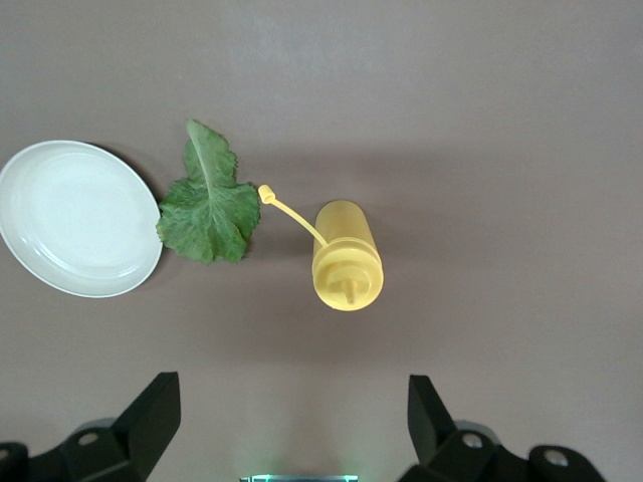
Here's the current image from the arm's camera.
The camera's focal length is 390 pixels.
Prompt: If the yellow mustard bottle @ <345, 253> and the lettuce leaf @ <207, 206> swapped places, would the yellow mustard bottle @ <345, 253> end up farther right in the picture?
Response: no

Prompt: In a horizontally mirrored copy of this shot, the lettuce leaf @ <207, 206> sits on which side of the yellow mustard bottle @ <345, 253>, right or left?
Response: right

